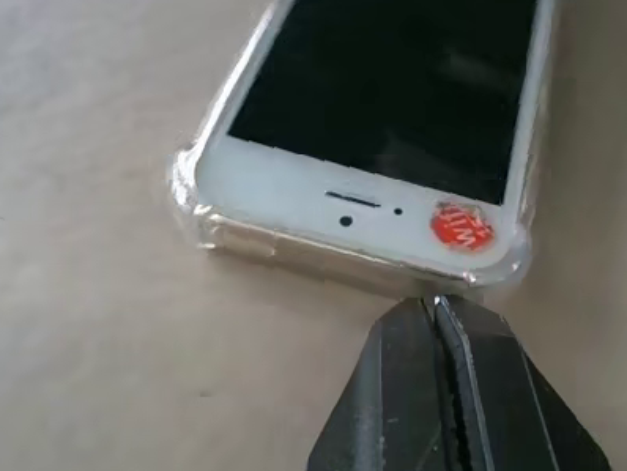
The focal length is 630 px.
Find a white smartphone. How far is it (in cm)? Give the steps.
Location: (372, 118)
Endpoints: (246, 50), (541, 94)
Apparent size = √((541 − 246)² + (94 − 50)²) = 298 px
True size ≈ 5.9 cm
Depth = focal length × true size / apparent size = 630 × 5.9 / 298 = 12.5 cm
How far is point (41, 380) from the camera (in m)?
0.097
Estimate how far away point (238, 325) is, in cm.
10.5
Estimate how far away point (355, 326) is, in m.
0.106
